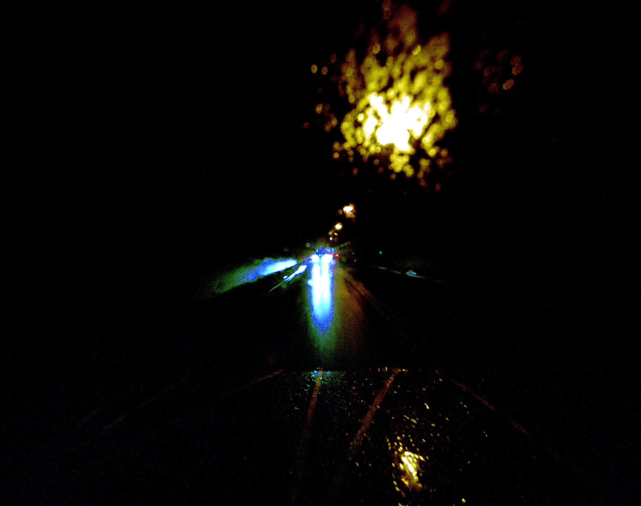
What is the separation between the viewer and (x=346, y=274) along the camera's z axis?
16.8 meters

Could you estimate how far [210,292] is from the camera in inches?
276

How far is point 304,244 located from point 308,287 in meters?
31.8

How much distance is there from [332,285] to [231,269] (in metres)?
5.00

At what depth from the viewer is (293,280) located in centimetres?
1411

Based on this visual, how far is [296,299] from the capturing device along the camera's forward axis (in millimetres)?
8295

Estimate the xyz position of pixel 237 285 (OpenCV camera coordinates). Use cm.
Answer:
(-341, 123, 913)

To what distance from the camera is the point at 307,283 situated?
1268 cm

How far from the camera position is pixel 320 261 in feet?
113

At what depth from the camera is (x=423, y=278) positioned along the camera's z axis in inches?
478

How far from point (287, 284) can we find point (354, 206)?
7.94m

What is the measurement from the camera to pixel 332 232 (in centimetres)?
3663

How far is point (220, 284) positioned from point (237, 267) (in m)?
1.73

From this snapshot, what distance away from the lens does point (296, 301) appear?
790 centimetres

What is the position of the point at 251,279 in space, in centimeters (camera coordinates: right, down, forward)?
(-340, 118, 1094)

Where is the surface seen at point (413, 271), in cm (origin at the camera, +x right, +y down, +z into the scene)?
(629, 113, 1541)

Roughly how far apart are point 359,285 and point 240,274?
5593 millimetres
